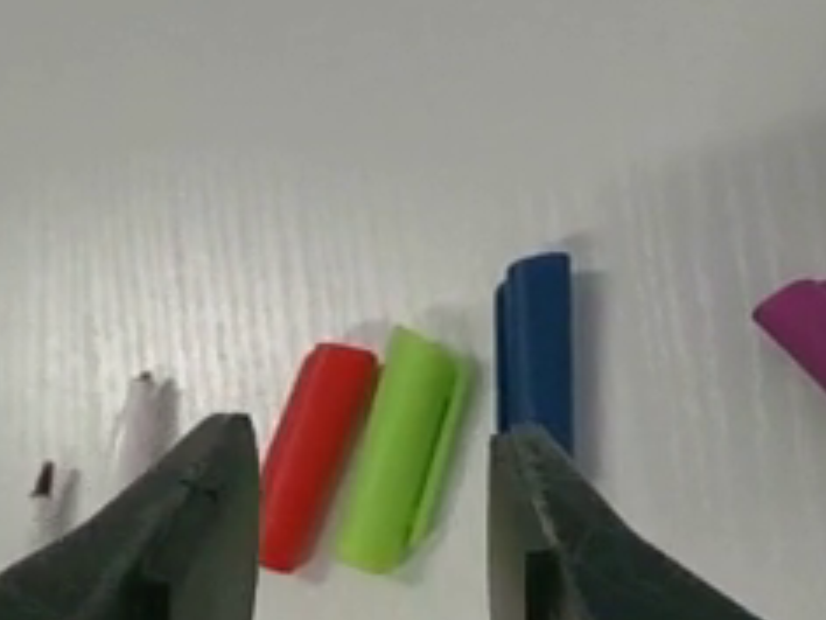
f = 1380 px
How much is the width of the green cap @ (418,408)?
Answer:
15mm
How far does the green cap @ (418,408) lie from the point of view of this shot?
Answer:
237mm
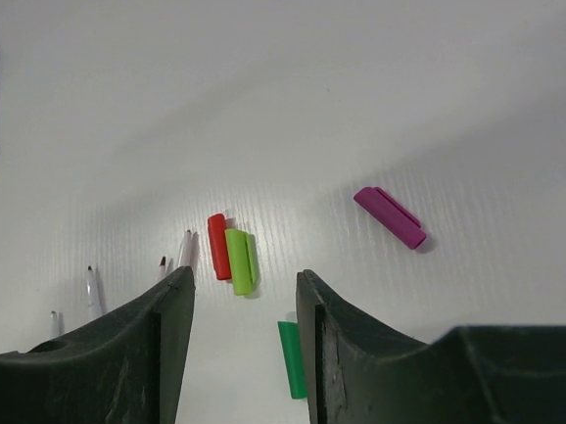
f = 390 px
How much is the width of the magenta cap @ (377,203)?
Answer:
14mm
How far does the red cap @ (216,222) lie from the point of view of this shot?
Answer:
249mm
